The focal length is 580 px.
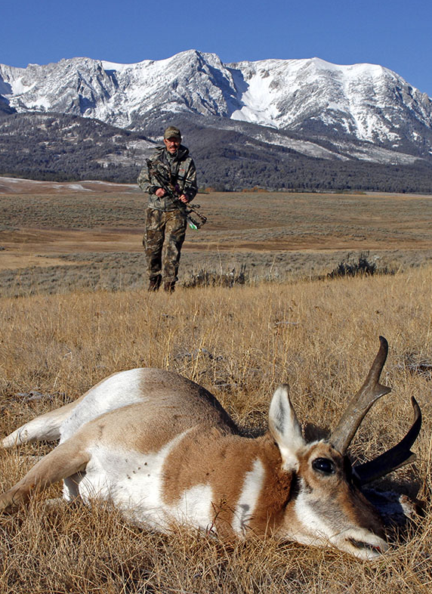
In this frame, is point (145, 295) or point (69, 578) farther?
point (145, 295)

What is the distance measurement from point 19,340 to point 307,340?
302 cm

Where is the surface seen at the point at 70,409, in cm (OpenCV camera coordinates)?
(-93, 72, 369)

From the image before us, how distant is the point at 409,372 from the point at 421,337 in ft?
4.02

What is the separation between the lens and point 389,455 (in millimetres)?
2527

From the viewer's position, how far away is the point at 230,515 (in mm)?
2316

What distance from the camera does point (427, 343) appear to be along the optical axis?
18.9ft

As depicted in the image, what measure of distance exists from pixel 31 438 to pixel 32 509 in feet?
3.53

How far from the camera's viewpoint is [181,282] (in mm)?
12021

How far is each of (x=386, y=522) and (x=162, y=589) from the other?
3.35ft

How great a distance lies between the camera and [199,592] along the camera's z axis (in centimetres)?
223

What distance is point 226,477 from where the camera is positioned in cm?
238

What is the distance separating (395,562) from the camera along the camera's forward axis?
7.66 feet

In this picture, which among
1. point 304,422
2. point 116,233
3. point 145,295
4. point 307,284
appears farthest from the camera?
point 116,233

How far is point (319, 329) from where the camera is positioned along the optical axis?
249 inches

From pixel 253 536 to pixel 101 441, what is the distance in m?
0.87

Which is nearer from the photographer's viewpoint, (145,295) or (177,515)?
(177,515)

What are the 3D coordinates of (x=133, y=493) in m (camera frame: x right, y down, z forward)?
(-0.37, 0.87, 2.57)

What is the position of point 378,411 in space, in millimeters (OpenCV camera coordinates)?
(1169, 821, 4178)

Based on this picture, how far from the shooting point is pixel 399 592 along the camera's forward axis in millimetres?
2249

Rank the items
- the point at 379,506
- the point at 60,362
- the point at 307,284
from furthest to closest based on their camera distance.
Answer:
the point at 307,284 > the point at 60,362 > the point at 379,506

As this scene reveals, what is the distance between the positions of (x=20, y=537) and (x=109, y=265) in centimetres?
1668

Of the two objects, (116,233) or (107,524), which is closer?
(107,524)
